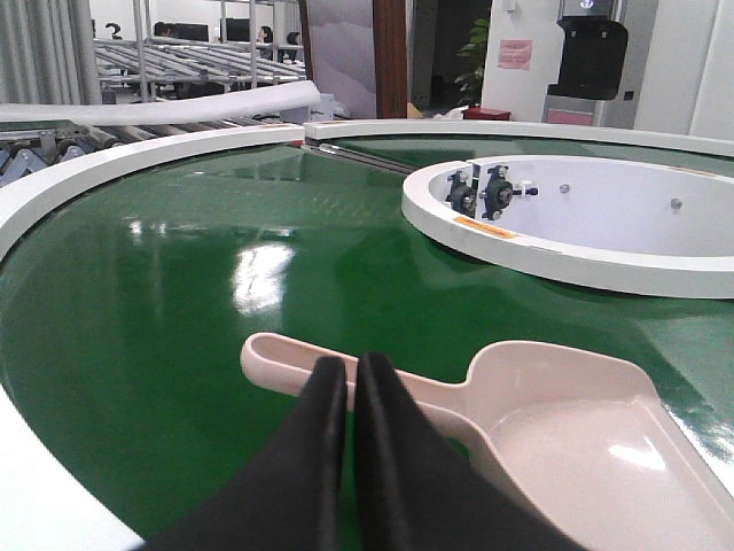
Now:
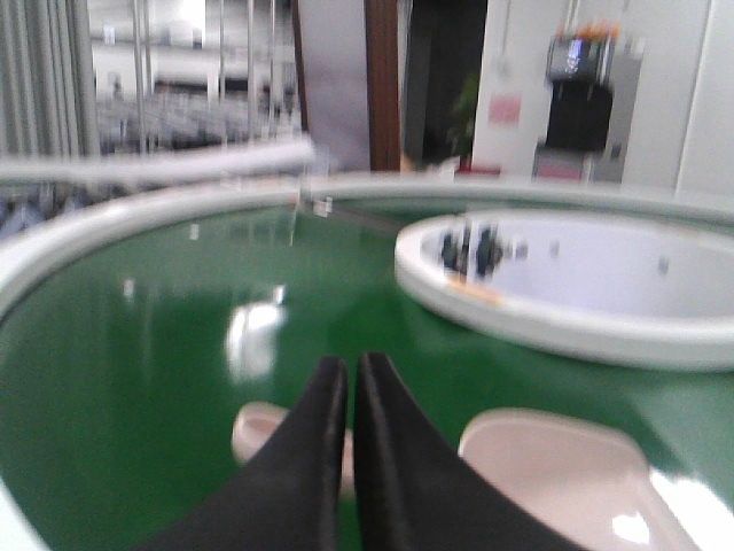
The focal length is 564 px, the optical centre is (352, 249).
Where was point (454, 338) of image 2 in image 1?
[463, 271]
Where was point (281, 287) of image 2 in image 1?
[288, 223]
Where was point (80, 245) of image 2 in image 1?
[85, 183]
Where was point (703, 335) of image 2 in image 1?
[716, 265]
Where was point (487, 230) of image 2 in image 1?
[497, 169]
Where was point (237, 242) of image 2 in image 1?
[243, 182]
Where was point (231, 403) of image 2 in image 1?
[240, 331]
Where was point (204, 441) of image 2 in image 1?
[215, 365]
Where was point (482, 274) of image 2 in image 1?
[491, 211]
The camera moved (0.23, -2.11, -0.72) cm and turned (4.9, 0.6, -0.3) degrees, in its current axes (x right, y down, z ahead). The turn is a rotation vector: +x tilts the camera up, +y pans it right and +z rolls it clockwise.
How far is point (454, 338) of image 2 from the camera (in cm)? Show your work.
In image 1: (463, 271)
Lens distortion: small
With the camera's turn undone = (463, 271) rotated by (-4.9, -0.6, 0.3) degrees = (457, 320)
Shift in y = 320 - 338 = -18 px
Pixels from centre = 320 - 249 = 71 px
Depth = (focal length * move down - pixels from centre * move ahead) / shift = (564 * (-2.11) - 71 * (-0.72)) / (-18) = (-1190.04 - (-51.12)) / (-18) = -1138.92 / (-18) = 63.3 cm
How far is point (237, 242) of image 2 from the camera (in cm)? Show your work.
In image 1: (243, 182)
Lens distortion: small
With the camera's turn undone = (243, 182) rotated by (-4.9, -0.6, 0.3) degrees = (238, 230)
Shift in y = 230 - 242 = -12 px
Pixels from centre = 230 - 249 = -19 px
Depth = (focal length * move down - pixels from centre * move ahead) / shift = (564 * (-2.11) - (-19) * (-0.72)) / (-12) = (-1190.04 - 13.68) / (-12) = -1203.72 / (-12) = 100.3 cm
